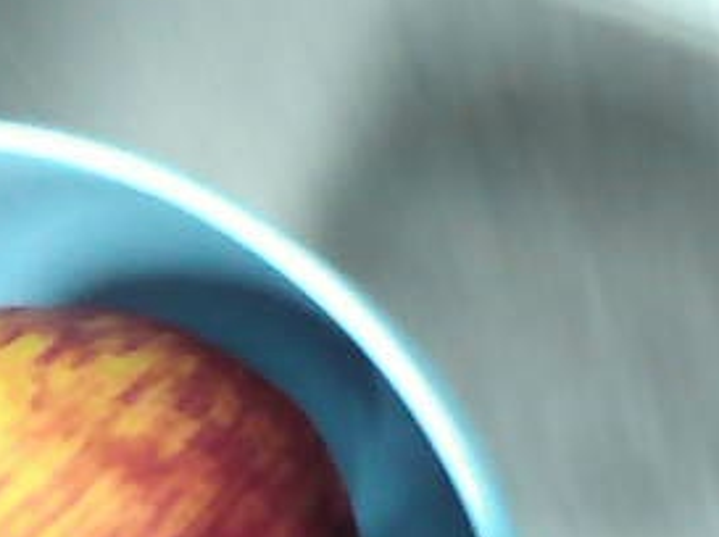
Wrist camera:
Q1. Tell me the distance between the camera and pixel <385, 280>. Tell me briefly.
A1. Depth: 242 mm.

Q2. Pixel <446, 422> vs pixel <425, 30>, which is nearer the lens? Tell me briefly.
A2. Pixel <446, 422> is in front.

Q3. What is the distance between the camera and pixel <572, 467>? Tell me briefly.
A3. I'd estimate 225 mm.

Q4. In terms of distance from the camera, does pixel <485, 132> exceed pixel <175, 254>?
A4. Yes.

Q5. If I'm looking through this camera, how far away is pixel <467, 435>? Tell me briefly.
A5. Around 116 mm.

Q6. What is the Euclidean distance between pixel <425, 30> and pixel <175, 254>? Tell me briefly.
A6. Roughly 105 mm.

